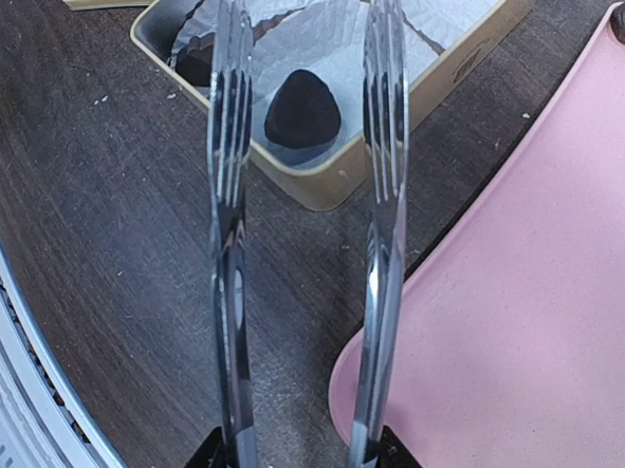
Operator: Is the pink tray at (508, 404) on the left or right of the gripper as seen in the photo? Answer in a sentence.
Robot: To line up with the pink tray, the gripper must shift right.
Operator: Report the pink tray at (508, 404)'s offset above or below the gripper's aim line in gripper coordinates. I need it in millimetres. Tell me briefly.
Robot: It's 24 millimeters down in the gripper's frame.
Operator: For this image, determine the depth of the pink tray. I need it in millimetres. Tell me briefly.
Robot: The pink tray is at a depth of 126 millimeters.
